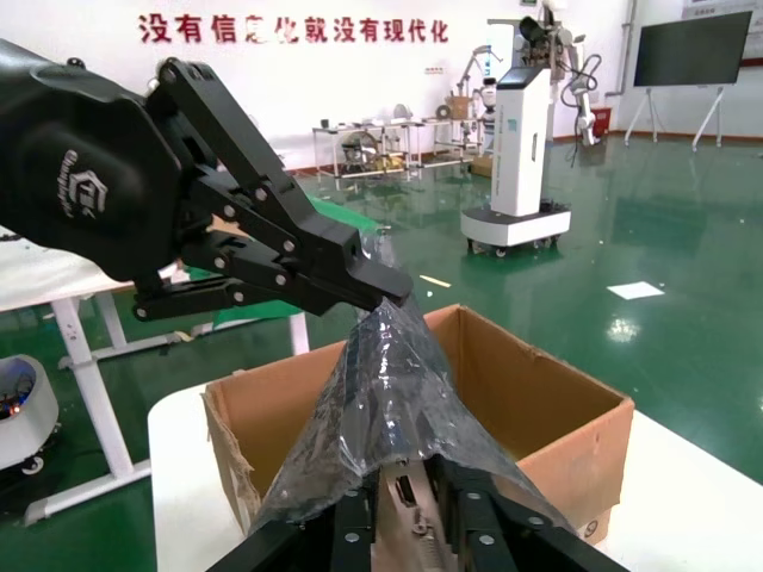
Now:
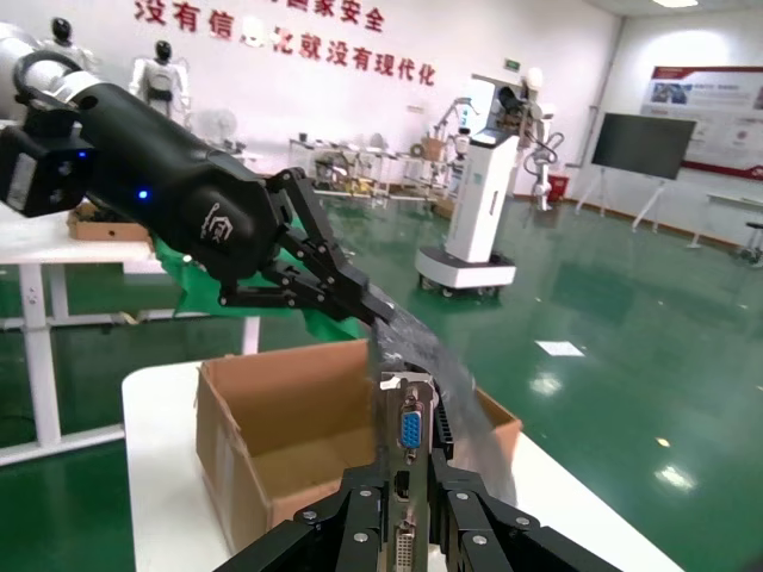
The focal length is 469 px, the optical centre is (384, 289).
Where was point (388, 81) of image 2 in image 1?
[400, 47]
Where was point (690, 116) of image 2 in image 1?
[744, 6]
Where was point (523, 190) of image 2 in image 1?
[564, 130]
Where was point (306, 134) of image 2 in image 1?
[328, 119]
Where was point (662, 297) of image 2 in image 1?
[743, 215]
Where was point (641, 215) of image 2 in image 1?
[701, 130]
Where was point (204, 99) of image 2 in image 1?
hidden
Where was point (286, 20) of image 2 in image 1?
[287, 9]
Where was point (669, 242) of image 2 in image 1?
[737, 154]
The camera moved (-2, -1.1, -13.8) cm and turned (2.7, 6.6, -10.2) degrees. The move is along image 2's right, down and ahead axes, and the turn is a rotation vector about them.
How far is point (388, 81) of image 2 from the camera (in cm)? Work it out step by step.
Same point in image 1: (400, 47)
Lens distortion: small
Corrected for the turn = (400, 47) rotated by (-2.7, -6.6, 10.2) degrees = (386, 76)
Parallax in y = 76 - 81 = -5 px, too small to triangulate
Estimated depth ≈ 620.5 cm
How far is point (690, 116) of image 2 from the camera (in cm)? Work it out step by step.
Same point in image 1: (744, 6)
Lens distortion: small
Corrected for the turn = (744, 6) rotated by (-2.7, -6.6, 10.2) degrees = (695, 112)
Parallax in x = 695 - 690 = 5 px, too small to triangulate
Estimated depth ≈ 601.6 cm
